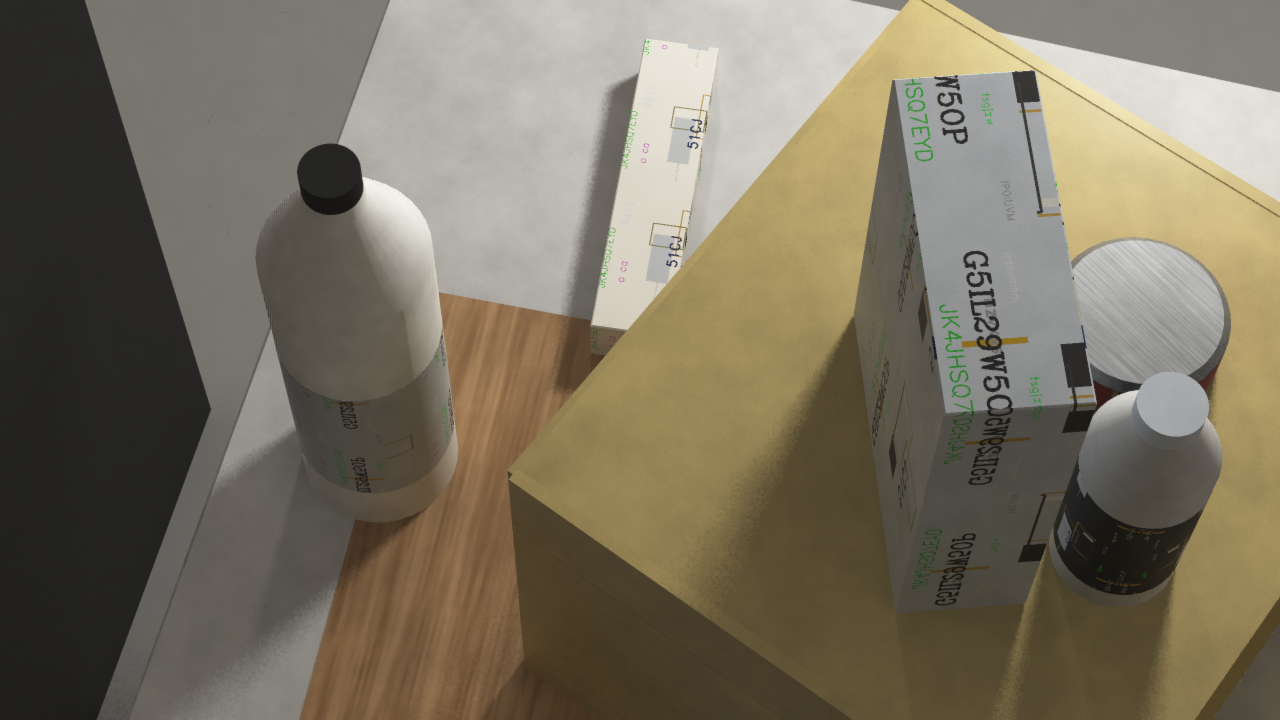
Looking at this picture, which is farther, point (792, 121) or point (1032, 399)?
point (792, 121)

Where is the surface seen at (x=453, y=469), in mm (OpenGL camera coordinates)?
(-106, -63, -1524)

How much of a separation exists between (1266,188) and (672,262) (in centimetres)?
37.0

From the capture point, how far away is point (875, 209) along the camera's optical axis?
1190 millimetres

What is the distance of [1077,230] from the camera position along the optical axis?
1.317 metres

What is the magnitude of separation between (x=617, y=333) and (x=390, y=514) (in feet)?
0.546

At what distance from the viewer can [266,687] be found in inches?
57.79

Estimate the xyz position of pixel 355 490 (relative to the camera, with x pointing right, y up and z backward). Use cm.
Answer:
(-15.7, -7.2, -147.6)

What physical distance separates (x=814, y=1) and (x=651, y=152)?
0.173 metres

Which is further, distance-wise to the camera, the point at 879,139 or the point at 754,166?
the point at 754,166

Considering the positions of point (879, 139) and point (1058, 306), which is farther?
point (879, 139)

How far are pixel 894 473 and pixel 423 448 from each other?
1.149 ft

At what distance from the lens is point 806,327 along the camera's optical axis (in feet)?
4.236

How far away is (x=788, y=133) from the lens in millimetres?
1634

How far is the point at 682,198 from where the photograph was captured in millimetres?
1571

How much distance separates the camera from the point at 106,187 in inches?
81.99

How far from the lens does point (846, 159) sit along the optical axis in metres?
1.335

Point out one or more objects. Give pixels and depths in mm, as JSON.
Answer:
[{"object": "box", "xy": [654, 184], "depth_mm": 1575}, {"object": "can", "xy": [1148, 314], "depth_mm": 1256}]
